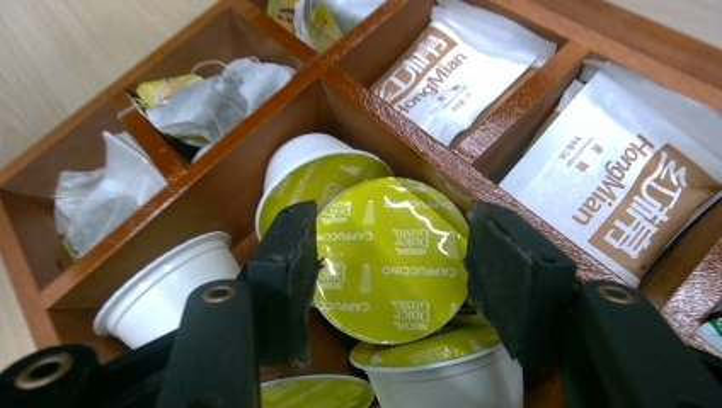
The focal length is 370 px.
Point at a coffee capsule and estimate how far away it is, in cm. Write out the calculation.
Position in the image: (392, 255)
Opposite edges: (389, 344), (394, 178)
Apparent size = √((394 − 389)² + (344 − 178)²) = 166 px
Physical size ≈ 5.1 cm
Depth = focal length × physical size / apparent size = 370 × 5.1 / 166 = 11.4 cm
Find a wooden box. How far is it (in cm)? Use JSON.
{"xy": [212, 192], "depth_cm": 13.4}
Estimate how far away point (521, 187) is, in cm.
11.3
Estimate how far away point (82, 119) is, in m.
0.148
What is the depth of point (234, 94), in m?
0.143
